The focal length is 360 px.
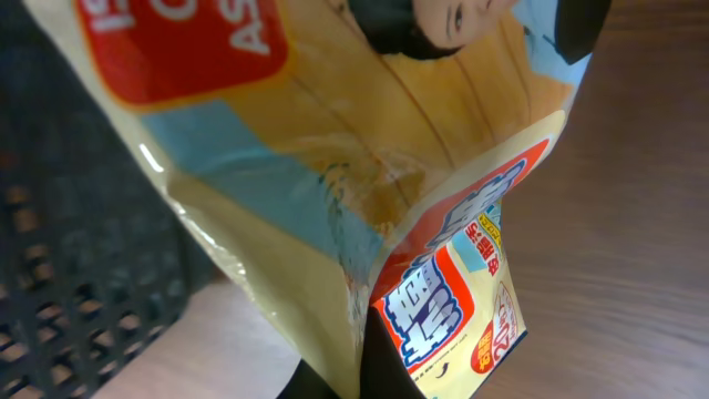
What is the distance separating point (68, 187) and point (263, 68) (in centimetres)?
22.7

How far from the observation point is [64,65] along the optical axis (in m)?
0.22

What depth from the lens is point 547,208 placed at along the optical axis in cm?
21.6

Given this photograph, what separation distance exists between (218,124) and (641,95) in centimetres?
20.9

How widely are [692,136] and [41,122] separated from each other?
353mm

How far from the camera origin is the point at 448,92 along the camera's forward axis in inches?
3.71

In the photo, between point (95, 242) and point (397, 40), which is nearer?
point (397, 40)

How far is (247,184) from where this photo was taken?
0.233 ft

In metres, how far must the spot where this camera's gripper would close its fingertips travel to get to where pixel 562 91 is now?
0.11

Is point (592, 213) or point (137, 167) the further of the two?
point (137, 167)

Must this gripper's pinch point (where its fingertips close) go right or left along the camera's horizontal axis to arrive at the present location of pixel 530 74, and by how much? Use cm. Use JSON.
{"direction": "right", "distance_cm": 5.8}

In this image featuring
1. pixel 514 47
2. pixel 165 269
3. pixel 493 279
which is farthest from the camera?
pixel 165 269

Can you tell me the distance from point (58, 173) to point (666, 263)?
0.36 m

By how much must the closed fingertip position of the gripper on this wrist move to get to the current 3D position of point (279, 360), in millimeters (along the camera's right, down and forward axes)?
(-76, 131, 272)

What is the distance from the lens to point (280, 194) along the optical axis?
0.07m

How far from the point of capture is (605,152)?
0.638 ft

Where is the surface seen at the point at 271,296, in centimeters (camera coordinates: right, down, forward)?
(-1.6, 1.8, 6.8)

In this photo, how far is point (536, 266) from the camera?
0.748 feet

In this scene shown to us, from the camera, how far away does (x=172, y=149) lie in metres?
0.07

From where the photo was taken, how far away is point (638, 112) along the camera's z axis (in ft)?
0.60

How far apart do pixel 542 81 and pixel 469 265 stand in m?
0.07

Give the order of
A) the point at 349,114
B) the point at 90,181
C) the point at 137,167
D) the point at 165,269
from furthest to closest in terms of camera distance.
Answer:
the point at 165,269 > the point at 137,167 > the point at 90,181 > the point at 349,114

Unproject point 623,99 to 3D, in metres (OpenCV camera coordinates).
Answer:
(0.139, -0.052, 0.184)

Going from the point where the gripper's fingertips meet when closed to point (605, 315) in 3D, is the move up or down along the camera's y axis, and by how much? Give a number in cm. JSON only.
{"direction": "down", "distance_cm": 3.7}

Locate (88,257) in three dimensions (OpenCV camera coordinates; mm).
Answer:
(-178, 38, 238)

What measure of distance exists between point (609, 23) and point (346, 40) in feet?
0.57

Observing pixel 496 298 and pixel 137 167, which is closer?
pixel 496 298
